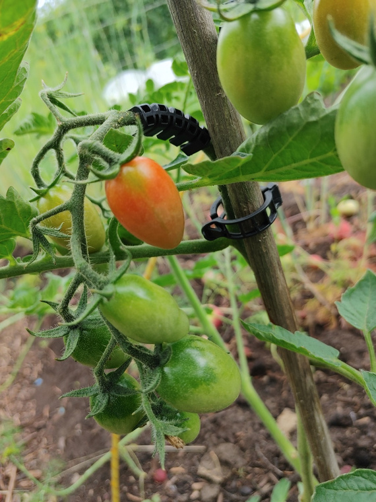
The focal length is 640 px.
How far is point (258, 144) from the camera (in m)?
0.257
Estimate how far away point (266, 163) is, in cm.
26.4
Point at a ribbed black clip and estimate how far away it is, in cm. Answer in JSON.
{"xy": [173, 127], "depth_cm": 30.5}
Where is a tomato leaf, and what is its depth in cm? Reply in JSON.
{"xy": [280, 148], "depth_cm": 25.6}
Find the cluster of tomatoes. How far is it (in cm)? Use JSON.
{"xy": [146, 306], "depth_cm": 26.4}
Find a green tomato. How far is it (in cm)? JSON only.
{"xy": [262, 64], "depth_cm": 23.8}
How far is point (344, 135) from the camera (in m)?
0.214
